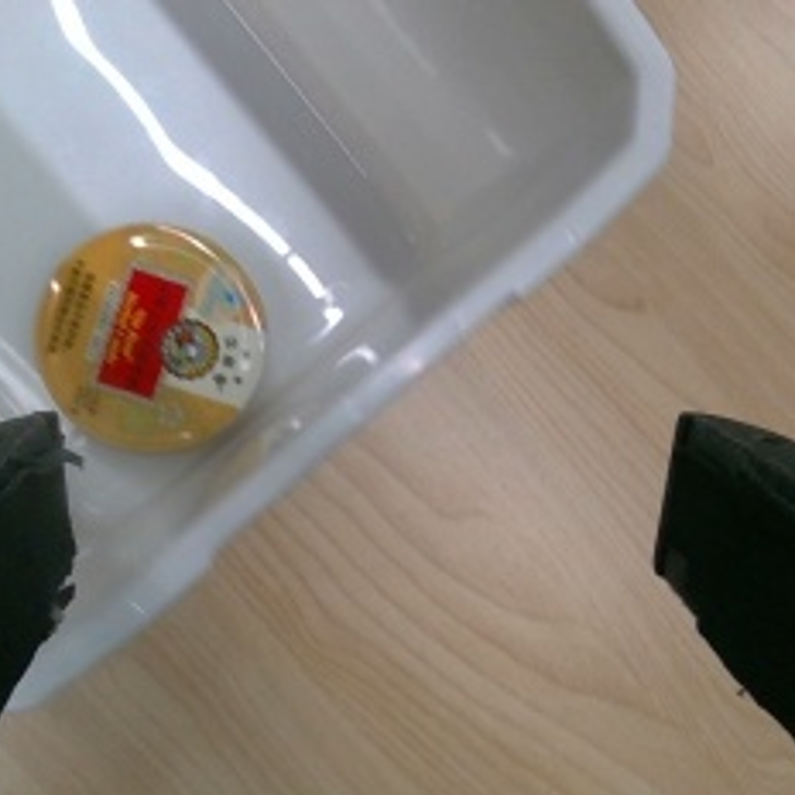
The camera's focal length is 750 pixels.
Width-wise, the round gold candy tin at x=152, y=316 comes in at 0.071 m.
